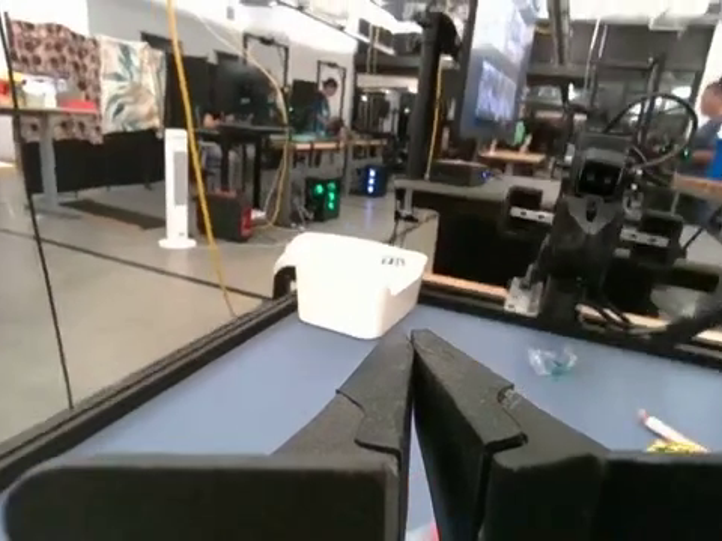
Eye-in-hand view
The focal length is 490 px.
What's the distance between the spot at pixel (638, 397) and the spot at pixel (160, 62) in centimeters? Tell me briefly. Around 607.9 cm.
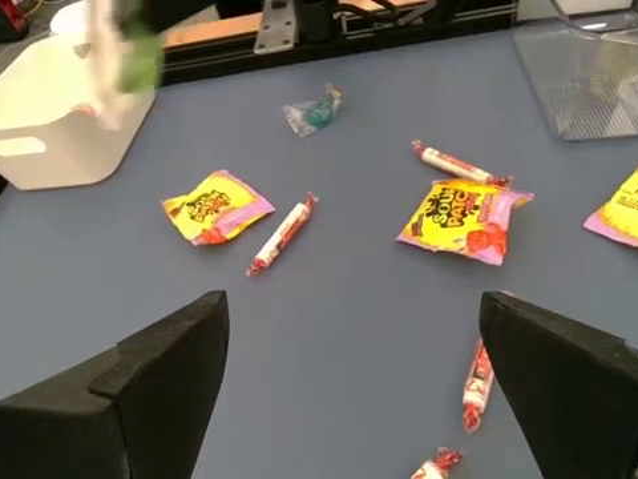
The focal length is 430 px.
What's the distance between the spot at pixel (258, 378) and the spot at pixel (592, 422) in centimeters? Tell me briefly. Around 22.9 cm.
